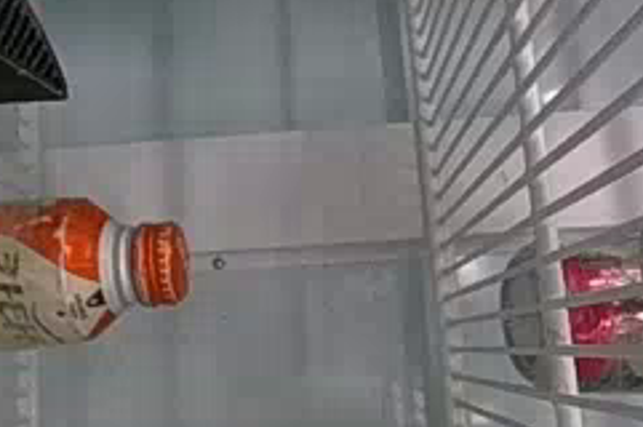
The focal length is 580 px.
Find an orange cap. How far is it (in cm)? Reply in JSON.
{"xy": [161, 257], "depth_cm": 24.3}
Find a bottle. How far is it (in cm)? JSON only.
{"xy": [9, 276], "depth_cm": 23.1}
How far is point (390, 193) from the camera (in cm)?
40.4
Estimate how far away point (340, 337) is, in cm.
40.4
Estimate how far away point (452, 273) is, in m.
0.378
